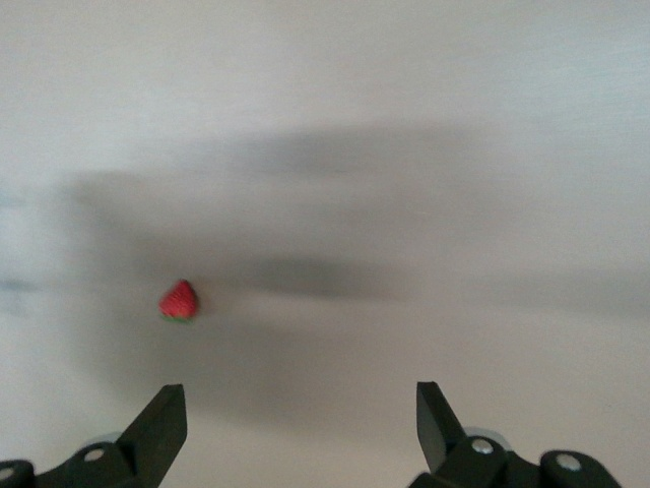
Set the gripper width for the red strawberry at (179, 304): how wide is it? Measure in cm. ~3.3 centimeters
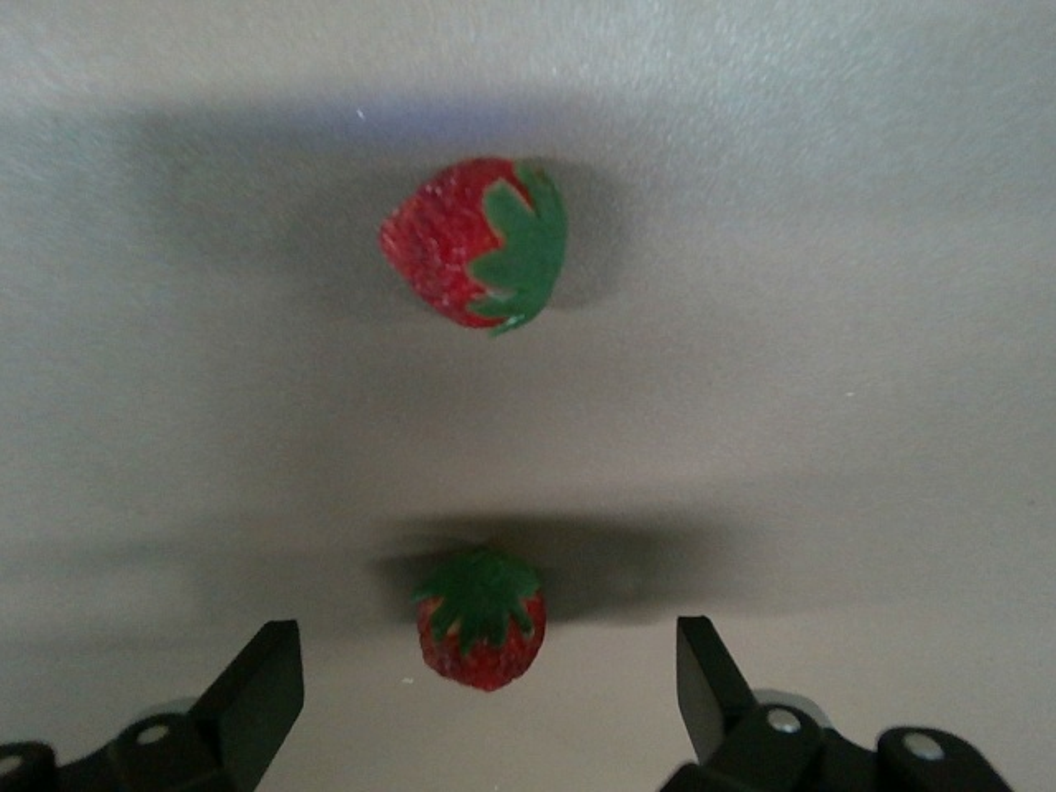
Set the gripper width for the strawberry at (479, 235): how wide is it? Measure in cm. ~3.2 centimeters
